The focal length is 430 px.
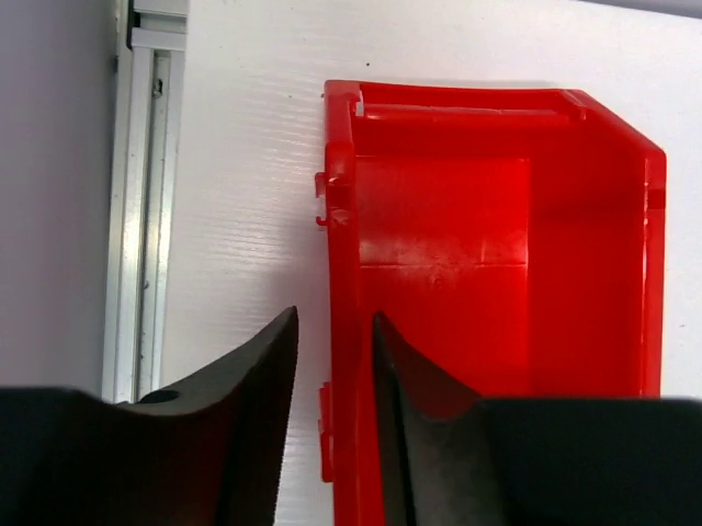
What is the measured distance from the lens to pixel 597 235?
178 millimetres

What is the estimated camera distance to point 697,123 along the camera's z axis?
0.23 m

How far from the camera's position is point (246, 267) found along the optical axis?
0.715 ft

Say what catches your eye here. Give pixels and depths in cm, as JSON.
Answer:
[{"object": "red bin", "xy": [343, 219], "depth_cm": 14.0}]

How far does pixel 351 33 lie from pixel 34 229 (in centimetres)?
17.3

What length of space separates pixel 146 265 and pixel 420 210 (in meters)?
0.15

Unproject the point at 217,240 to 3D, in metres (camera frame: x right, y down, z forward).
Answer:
(-0.066, -0.013, 0.216)

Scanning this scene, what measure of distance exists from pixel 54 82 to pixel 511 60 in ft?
0.72

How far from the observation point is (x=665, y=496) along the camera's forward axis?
0.03 metres

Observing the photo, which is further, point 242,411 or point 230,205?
point 230,205

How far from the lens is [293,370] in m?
0.14

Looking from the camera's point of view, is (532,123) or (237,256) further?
(237,256)

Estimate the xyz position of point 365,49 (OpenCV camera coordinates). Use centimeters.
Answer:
(0.8, -10.9, 21.5)

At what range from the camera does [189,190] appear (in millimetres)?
213

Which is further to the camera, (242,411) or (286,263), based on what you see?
(286,263)

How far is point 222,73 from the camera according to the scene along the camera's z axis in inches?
8.33

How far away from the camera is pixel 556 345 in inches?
7.99

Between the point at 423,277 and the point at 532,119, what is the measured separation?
3.41 inches
